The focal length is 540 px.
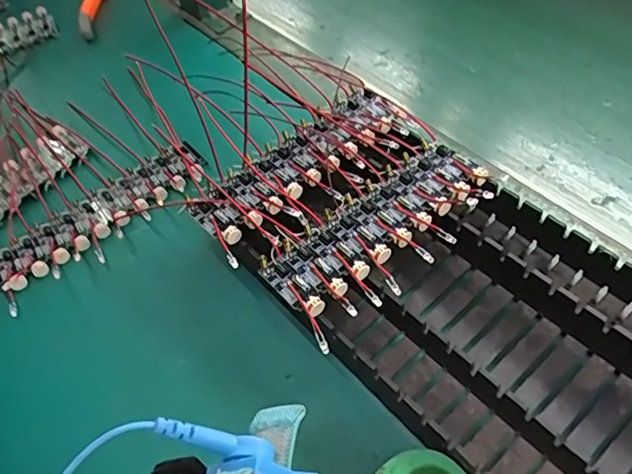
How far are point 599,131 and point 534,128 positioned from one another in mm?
46

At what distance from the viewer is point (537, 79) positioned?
17.28 inches

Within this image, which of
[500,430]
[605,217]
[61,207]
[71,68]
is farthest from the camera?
[71,68]

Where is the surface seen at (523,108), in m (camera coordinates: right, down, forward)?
(0.155, -0.097, 0.406)

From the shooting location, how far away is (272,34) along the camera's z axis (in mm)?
485

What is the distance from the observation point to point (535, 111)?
15.86 inches

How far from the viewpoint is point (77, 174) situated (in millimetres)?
423

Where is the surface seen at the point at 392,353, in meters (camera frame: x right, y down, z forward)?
(0.042, 0.064, 0.296)

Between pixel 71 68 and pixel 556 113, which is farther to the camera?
pixel 71 68

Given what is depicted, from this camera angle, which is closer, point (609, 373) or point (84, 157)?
point (609, 373)

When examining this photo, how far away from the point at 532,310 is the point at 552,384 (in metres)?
0.042

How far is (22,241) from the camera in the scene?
0.388 m

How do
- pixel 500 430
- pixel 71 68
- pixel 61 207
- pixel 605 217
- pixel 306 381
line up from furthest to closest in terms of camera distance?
pixel 71 68, pixel 61 207, pixel 605 217, pixel 306 381, pixel 500 430

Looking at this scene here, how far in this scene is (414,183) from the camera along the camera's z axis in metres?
0.317

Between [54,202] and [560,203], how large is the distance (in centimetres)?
36.0

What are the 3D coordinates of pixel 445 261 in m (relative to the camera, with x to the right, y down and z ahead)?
(0.077, 0.015, 0.323)

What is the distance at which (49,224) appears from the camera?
39.3 centimetres

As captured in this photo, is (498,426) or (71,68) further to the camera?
(71,68)

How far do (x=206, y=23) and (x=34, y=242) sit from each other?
24.9 centimetres

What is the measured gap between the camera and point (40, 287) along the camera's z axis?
37.2 cm

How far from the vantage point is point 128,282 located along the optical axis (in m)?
0.361

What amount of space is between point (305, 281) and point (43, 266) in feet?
0.648

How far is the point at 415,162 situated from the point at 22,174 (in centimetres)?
30.2
